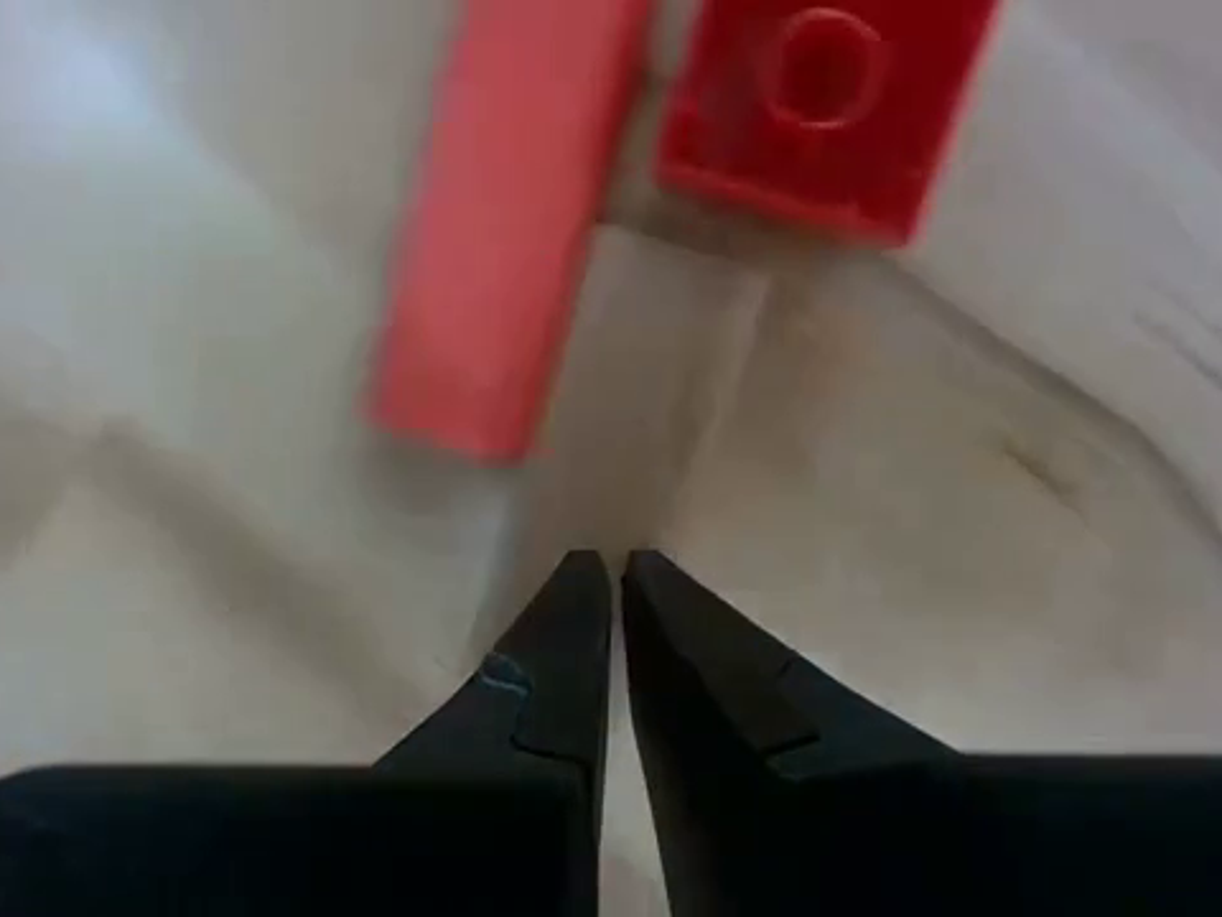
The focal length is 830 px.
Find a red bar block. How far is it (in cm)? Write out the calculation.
Pixel: (818, 90)
Opposite edges: (691, 51), (950, 127)
Span in pixels = √((950 - 691)² + (127 - 51)²) = 270 px
Real span ≈ 3.1 cm
Depth = focal length · real span / span in pixels = 830 · 3.1 / 270 = 9.5 cm
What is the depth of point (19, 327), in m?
0.137
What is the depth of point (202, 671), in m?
0.144
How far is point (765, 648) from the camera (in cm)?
7.6
